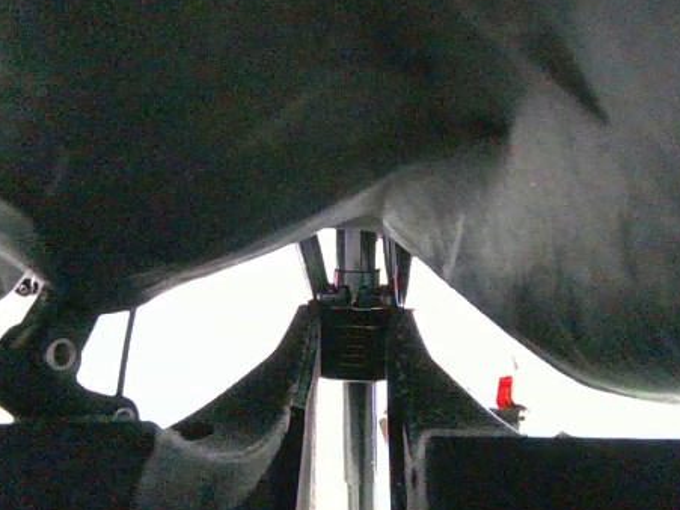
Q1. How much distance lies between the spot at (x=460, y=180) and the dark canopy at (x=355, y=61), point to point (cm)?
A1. About 3.4 cm

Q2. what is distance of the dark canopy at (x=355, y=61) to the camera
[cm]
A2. About 11.0 cm

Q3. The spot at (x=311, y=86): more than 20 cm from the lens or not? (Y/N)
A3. N

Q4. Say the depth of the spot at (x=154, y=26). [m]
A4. About 0.103 m

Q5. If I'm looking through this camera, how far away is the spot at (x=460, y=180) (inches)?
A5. About 4.9 in

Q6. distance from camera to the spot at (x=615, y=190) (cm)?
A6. About 10.5 cm

